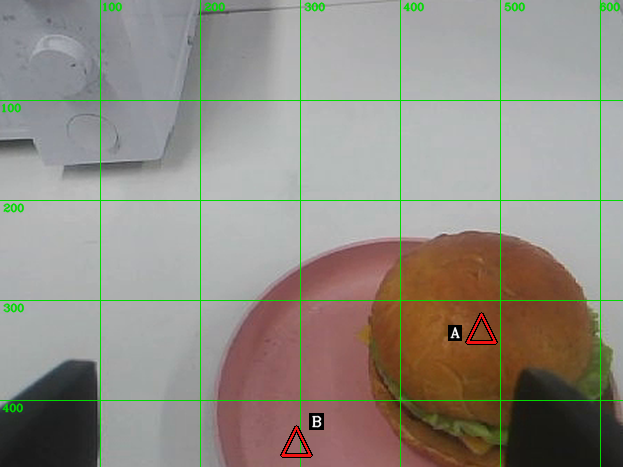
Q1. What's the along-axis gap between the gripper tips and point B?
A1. 0.207 m.

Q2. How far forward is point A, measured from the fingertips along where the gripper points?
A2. 0.169 m.

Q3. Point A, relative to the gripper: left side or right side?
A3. Right.

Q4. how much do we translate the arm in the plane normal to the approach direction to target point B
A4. 0.002 m left / 0.165 m down.

